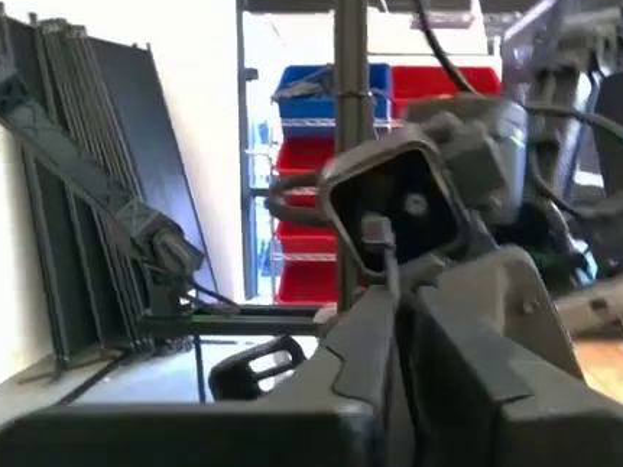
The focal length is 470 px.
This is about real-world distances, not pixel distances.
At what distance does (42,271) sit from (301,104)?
1.541m

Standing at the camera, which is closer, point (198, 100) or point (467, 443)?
point (467, 443)

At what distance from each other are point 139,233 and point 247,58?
273.1 centimetres

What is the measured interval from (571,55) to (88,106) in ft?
8.670

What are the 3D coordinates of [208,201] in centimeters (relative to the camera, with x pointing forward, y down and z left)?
(319.4, -21.3, 66.7)

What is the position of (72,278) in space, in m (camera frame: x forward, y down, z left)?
(2.520, 0.226, 1.201)

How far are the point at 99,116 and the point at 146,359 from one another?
1309 millimetres

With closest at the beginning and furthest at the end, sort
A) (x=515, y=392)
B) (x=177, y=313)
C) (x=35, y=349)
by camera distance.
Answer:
1. (x=515, y=392)
2. (x=177, y=313)
3. (x=35, y=349)

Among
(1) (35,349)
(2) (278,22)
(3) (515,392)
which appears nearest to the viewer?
(3) (515,392)

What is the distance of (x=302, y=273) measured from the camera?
92.13 inches

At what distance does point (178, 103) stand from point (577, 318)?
3177 millimetres

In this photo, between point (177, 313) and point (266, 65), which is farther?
point (266, 65)

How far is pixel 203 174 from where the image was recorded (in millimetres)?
3156

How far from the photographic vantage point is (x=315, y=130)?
2.211 metres

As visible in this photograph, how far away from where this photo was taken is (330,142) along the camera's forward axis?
2.250m

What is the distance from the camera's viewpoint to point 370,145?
177 mm

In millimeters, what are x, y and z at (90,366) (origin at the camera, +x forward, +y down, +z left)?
(2562, 687, 1134)

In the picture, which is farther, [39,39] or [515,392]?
[39,39]

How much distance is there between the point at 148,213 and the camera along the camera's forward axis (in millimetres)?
575

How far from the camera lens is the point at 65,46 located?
249.7 centimetres

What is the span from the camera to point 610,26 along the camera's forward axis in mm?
315

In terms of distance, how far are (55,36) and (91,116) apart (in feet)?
1.390

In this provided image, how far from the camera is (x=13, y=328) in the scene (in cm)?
239.9
